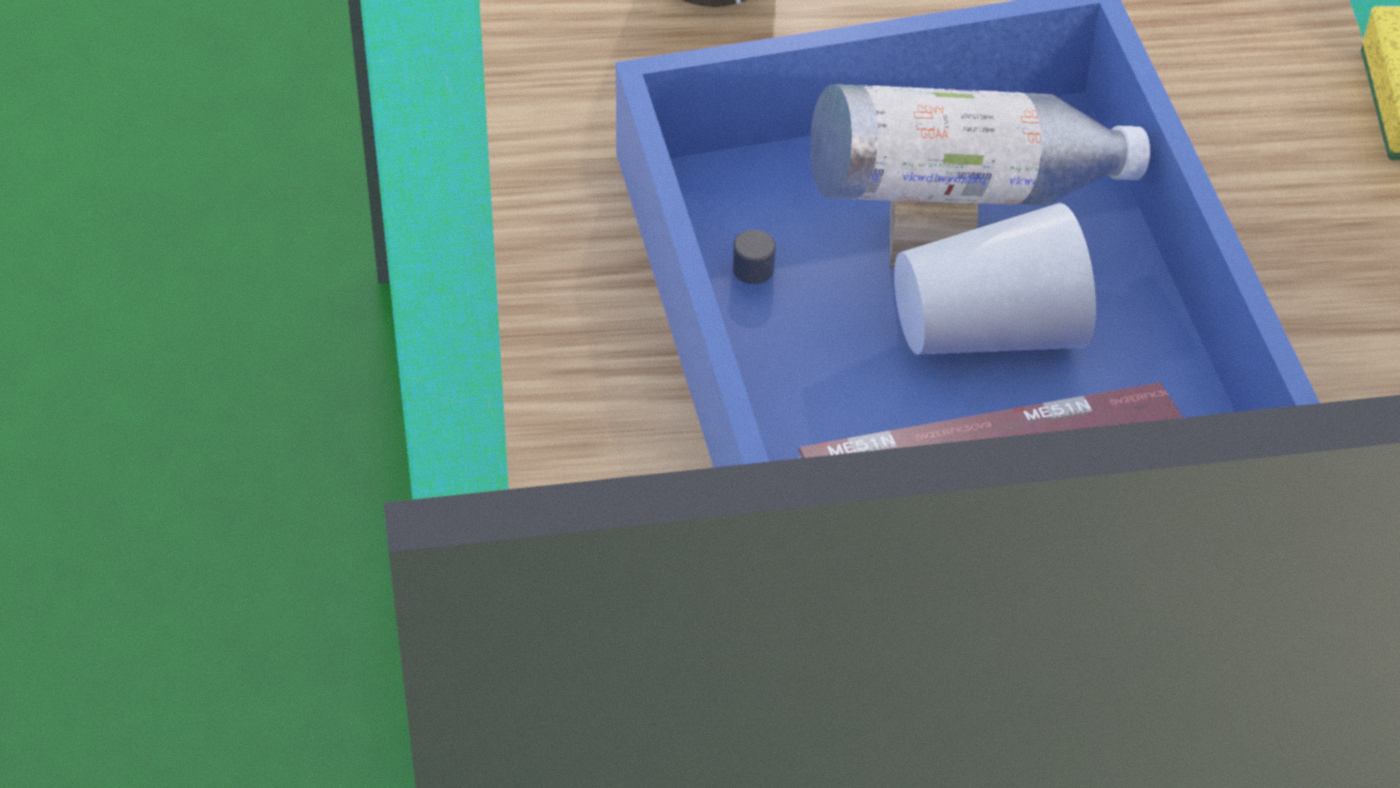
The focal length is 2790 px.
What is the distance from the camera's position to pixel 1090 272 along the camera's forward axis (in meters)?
1.50

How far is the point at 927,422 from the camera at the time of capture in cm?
152.2

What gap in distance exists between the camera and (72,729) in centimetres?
229.4

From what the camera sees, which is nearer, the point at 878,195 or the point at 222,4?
the point at 878,195

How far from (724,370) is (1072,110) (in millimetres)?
264

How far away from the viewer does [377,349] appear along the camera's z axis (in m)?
2.56

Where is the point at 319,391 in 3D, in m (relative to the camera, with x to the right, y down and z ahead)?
(-0.344, -0.002, 2.528)

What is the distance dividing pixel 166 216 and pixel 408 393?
1.19 metres

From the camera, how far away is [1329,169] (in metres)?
1.65

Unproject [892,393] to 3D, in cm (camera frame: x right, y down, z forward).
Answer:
(10.6, 0.0, 153.4)

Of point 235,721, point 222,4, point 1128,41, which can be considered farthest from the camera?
point 222,4

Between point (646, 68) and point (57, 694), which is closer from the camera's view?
point (646, 68)

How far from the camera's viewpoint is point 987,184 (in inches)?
60.28

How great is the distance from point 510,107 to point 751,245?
7.73 inches

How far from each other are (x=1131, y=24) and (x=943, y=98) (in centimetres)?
16.2

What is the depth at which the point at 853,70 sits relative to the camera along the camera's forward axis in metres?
1.63

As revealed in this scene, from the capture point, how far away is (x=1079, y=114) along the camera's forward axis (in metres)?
1.55
